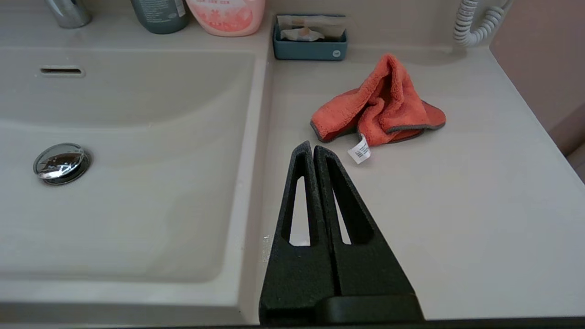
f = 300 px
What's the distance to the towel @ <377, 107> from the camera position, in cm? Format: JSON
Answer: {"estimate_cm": 34.0}
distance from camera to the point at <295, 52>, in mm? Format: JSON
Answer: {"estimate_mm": 427}
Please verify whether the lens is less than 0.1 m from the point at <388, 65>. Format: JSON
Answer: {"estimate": false}
